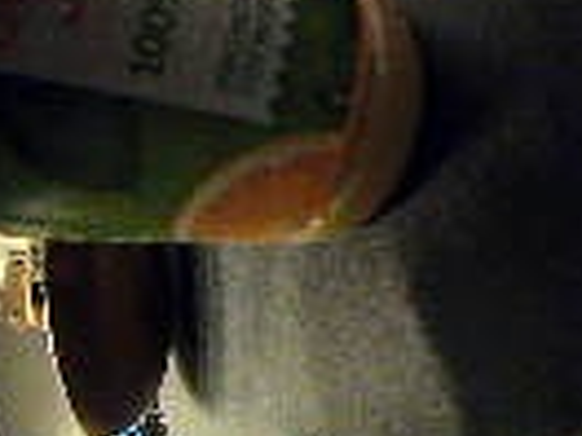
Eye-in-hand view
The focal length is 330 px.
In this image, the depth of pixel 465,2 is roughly 2.5 in.
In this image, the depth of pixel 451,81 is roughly 2.6 in.
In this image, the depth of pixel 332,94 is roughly 2.4 in.
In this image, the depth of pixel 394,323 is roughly 3.2 in.
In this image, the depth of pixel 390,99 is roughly 2.6 in.
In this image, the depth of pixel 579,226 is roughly 1.7 in.
